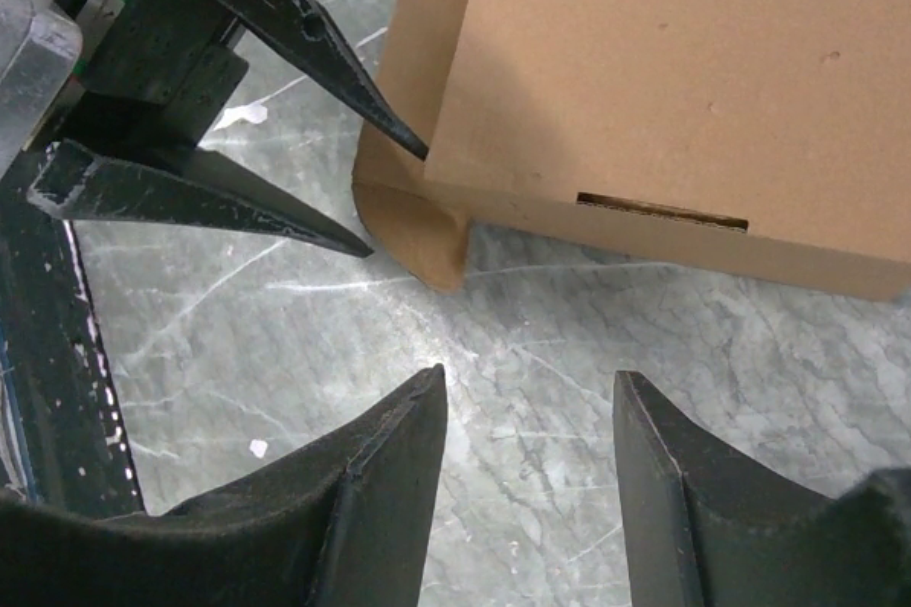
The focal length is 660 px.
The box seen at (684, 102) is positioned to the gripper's right.
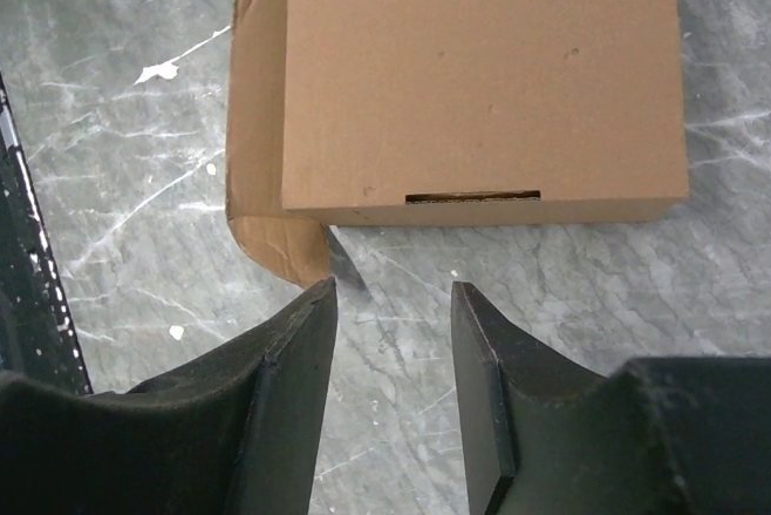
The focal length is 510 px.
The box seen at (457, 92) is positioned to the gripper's right.
